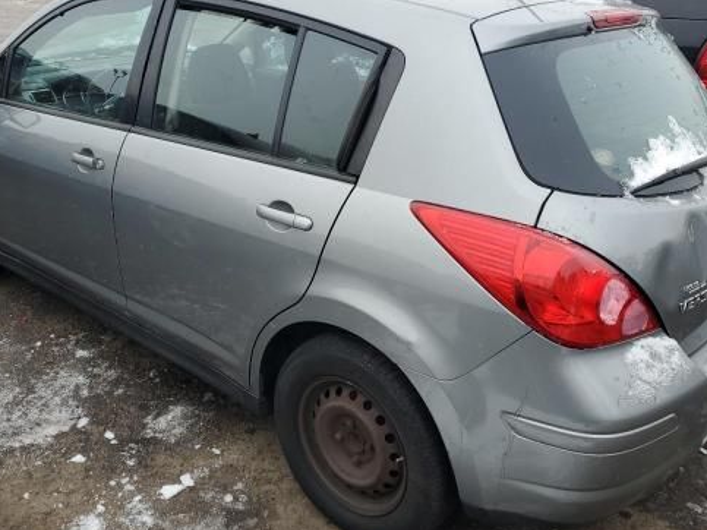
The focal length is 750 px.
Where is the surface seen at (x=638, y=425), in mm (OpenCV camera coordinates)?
(702, 395, 1871)

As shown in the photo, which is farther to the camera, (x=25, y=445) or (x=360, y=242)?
(x=25, y=445)

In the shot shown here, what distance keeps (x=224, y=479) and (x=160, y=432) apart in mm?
399

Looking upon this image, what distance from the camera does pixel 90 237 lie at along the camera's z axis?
3063 mm

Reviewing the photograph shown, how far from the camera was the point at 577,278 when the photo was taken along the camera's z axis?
5.96ft

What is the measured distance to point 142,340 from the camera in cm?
304

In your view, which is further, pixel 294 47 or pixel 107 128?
pixel 107 128

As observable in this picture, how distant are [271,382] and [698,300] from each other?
137 cm

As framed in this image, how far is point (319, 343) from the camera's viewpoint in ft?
7.51

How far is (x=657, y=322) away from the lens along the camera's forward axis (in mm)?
1947

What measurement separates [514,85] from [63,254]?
7.01ft

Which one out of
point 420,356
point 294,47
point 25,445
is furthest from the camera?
point 25,445

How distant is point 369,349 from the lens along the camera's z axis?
2157 mm

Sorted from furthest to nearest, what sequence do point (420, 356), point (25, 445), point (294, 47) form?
point (25, 445), point (294, 47), point (420, 356)

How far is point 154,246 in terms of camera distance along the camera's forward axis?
2753mm

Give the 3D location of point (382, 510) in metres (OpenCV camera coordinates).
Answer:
(0.09, 0.76, 2.33)

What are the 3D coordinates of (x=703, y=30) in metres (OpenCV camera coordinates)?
(2.01, -1.35, 4.38)

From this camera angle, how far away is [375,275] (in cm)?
207

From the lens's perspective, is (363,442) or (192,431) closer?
(363,442)

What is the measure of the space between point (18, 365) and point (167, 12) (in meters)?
1.71

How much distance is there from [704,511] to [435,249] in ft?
4.80

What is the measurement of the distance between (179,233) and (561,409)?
1.44 meters

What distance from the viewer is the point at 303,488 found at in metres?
2.56
